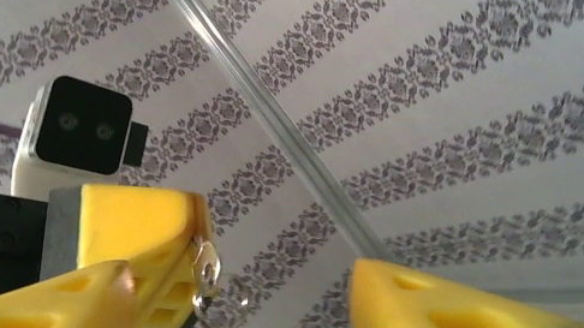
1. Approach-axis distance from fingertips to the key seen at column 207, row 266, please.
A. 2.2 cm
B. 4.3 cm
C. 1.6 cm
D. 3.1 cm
B
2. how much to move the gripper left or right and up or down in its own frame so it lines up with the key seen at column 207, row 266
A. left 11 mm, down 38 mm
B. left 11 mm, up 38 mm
A
